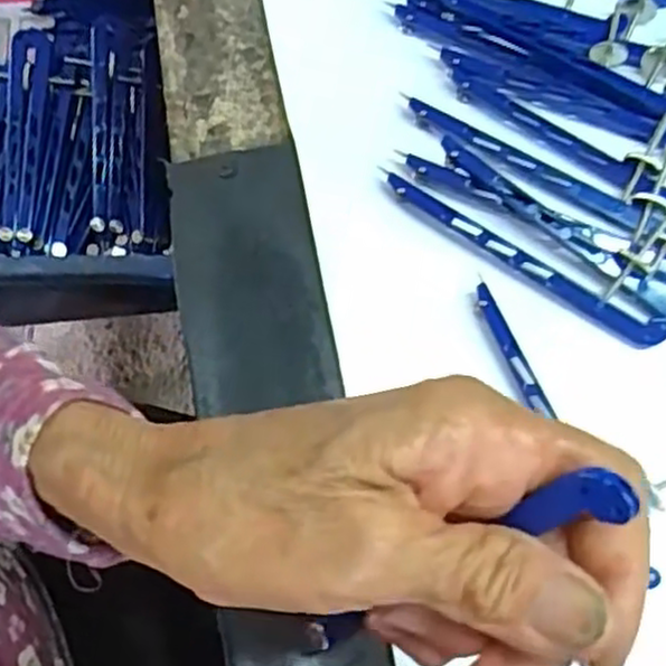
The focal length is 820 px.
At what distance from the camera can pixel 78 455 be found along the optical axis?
0.595 ft

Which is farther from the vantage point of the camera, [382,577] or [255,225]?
[255,225]

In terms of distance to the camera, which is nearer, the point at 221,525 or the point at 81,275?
the point at 221,525

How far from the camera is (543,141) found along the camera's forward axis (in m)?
0.337

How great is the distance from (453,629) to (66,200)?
37.1cm

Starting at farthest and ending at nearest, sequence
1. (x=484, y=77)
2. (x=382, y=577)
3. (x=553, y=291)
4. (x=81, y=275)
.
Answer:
1. (x=81, y=275)
2. (x=484, y=77)
3. (x=553, y=291)
4. (x=382, y=577)

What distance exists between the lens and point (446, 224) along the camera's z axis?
0.320 metres

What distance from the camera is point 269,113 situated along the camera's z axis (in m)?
0.347

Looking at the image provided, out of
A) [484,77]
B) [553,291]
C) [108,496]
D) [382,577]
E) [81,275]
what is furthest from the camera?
[81,275]

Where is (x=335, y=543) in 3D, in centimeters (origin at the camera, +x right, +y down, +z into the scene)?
(0.0, 4.0, 15.2)

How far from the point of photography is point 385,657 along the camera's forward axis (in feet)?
0.838

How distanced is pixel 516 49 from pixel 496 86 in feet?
0.068

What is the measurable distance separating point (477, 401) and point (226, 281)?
0.568ft

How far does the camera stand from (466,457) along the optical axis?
0.530 ft

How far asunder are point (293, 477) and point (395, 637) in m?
0.059

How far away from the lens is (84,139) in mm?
484

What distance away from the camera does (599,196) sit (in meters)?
0.328

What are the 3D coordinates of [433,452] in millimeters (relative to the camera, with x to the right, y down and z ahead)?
(20, 24, 160)

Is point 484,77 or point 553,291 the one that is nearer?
point 553,291

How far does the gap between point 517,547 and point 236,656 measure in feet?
0.420

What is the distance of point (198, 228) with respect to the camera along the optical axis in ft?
1.054

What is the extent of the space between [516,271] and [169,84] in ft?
0.560

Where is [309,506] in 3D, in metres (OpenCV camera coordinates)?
(-0.004, 0.033, 0.156)
